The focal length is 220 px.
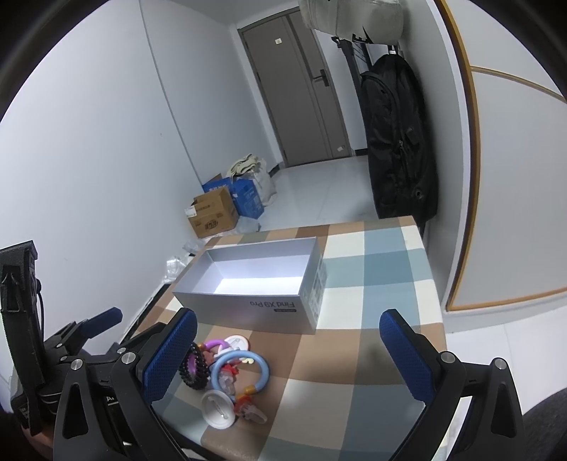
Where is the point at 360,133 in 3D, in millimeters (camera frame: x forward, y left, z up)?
(2131, -804, 1272)

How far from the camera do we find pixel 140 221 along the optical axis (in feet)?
3.180

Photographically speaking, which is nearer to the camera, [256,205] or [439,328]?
[439,328]

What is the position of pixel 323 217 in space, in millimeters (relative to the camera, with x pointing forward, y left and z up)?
(1323, -210, 174)

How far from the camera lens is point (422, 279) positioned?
8.91 inches

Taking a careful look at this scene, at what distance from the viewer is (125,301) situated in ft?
2.794

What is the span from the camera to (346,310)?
23.5 centimetres

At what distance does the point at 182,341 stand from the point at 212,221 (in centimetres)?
122.9

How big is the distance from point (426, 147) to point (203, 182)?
1.430m

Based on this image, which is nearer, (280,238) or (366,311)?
(366,311)

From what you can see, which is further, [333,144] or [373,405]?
[333,144]

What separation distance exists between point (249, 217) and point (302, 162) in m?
1.430

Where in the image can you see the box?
[255,284]

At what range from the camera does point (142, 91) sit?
33.30 inches

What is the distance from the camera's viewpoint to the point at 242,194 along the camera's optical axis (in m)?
1.422

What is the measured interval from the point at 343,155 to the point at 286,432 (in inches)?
103.07

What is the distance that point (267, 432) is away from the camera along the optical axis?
13.9cm

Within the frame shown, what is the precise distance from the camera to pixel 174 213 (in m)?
1.197
